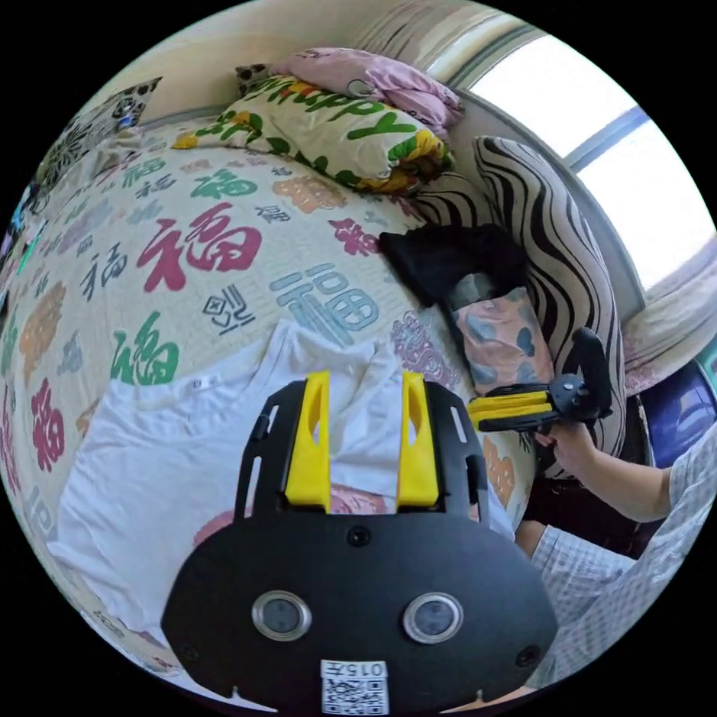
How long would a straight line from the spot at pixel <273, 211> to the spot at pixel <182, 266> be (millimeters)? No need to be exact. 208 millimetres
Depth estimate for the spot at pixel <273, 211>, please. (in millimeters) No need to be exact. 345 millimetres
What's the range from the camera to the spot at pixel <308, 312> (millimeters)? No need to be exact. 295 millimetres
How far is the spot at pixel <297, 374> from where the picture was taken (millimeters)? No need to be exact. 257 millimetres
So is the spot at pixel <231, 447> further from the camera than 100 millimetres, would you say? yes
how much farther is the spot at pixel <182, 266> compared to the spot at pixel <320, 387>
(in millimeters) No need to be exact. 130 millimetres
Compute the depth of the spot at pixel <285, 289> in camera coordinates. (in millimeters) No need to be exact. 291 millimetres
